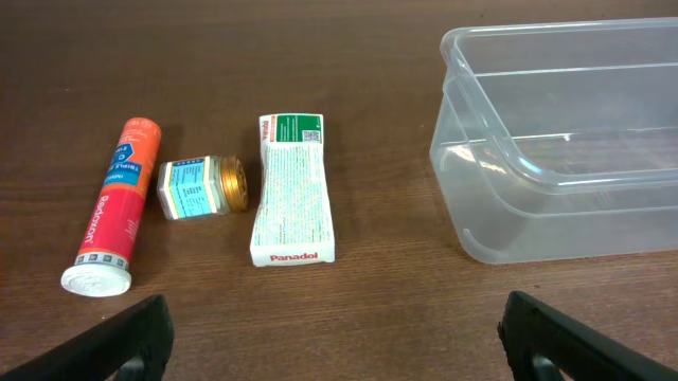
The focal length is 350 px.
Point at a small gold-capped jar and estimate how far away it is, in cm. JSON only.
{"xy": [201, 181], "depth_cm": 22.0}
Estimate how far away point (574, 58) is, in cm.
23.9
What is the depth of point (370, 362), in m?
0.19
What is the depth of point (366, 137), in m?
0.30
